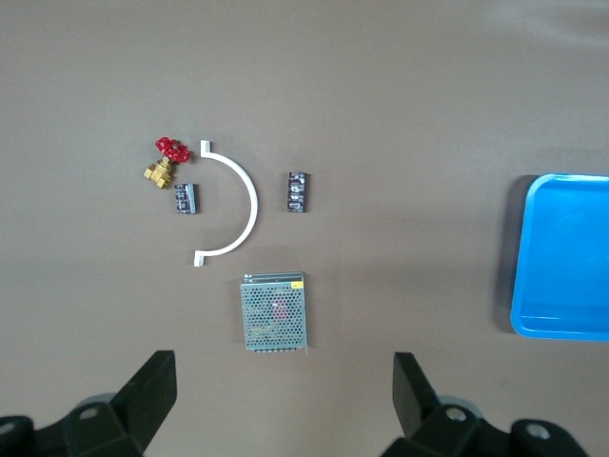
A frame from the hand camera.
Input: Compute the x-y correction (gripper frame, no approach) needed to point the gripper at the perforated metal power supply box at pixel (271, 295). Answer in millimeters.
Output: 46 millimeters to the left / 72 millimeters down
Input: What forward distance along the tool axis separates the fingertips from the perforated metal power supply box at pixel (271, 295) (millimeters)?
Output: ~408 millimeters
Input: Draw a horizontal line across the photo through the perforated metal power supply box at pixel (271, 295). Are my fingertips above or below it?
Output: below
